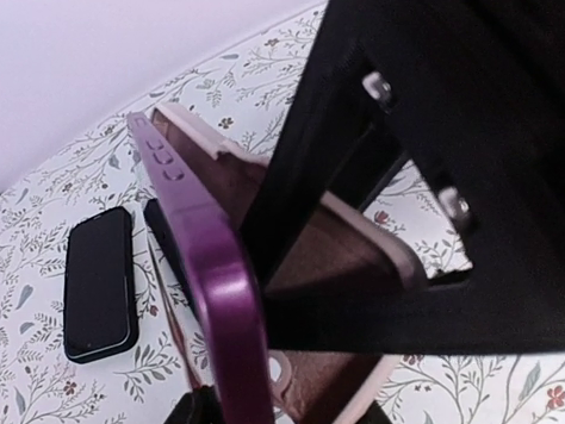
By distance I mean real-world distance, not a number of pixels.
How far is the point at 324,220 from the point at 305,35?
456mm

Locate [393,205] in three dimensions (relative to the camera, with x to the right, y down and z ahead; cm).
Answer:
(8.8, -0.5, 31.3)

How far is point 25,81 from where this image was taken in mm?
434

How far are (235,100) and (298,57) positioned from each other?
93 mm

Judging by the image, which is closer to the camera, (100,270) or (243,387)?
(243,387)

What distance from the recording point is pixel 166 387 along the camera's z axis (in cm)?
28.0

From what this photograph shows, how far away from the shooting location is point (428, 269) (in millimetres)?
277

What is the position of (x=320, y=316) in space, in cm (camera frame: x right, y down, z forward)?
(0.7, 1.9, 7.1)

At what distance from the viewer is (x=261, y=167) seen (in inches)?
3.60

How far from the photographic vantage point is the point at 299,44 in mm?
469

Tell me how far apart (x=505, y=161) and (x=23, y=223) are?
0.530 meters

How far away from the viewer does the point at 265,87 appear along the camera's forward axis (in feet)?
1.439

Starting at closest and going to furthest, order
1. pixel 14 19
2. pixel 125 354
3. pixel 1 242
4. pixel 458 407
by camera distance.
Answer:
pixel 458 407, pixel 125 354, pixel 14 19, pixel 1 242

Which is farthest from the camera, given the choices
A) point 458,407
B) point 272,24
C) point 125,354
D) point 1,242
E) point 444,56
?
point 272,24

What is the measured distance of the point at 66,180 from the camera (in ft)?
1.497

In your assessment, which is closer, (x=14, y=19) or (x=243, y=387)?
(x=243, y=387)

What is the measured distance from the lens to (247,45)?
50.1 centimetres

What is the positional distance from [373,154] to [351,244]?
0.022 m

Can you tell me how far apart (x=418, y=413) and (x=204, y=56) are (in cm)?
48.6

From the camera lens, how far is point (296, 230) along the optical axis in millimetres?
83

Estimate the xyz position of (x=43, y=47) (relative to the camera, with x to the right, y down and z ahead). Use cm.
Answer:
(-29.6, -20.4, 41.6)

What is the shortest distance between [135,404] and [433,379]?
219 millimetres
